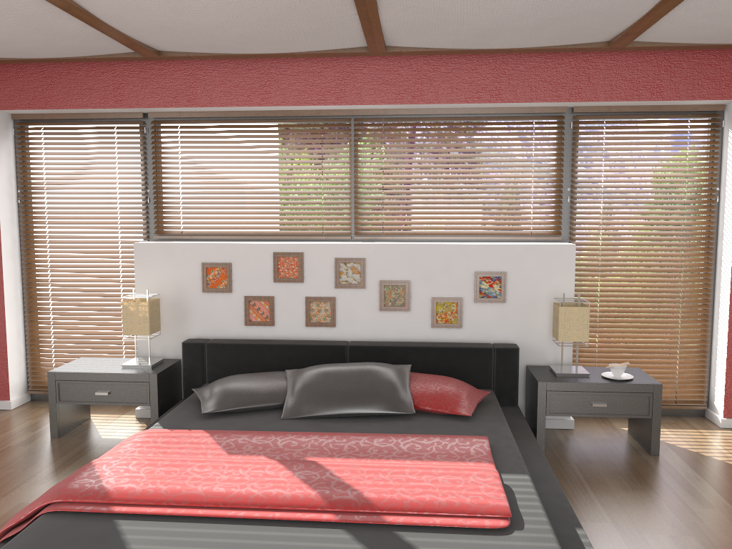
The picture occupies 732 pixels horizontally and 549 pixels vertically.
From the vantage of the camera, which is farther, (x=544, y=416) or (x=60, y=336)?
(x=60, y=336)

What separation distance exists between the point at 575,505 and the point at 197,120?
3.39 meters

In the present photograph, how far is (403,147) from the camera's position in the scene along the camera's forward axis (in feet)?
14.4

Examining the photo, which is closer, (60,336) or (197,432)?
(197,432)

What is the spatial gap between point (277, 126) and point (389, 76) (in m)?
0.85

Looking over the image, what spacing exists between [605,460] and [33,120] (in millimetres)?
4416

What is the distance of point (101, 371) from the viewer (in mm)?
3924

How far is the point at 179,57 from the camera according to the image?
12.9ft

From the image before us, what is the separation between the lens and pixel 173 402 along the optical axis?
13.5 ft

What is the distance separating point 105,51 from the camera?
3.83m

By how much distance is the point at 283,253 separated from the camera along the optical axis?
4.17 meters

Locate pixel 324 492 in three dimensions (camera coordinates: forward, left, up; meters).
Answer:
(2.36, 0.15, -0.81)

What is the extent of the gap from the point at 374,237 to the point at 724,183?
2.32m

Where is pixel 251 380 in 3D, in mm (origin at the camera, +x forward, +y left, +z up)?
(3608, 649, -604)

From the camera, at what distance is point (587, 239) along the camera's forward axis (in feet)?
14.0

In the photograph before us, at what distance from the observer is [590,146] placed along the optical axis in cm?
428

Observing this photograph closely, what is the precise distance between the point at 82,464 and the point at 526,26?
3328 millimetres

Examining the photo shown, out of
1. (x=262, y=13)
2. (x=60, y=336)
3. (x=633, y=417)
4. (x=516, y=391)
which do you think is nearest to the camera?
(x=262, y=13)

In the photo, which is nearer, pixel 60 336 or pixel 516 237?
pixel 516 237

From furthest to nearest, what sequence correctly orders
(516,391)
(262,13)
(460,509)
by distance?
(516,391), (262,13), (460,509)

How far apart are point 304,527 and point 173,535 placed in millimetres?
444

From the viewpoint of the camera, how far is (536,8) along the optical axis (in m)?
2.89

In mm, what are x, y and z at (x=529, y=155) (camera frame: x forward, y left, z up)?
(4258, -1097, 799)
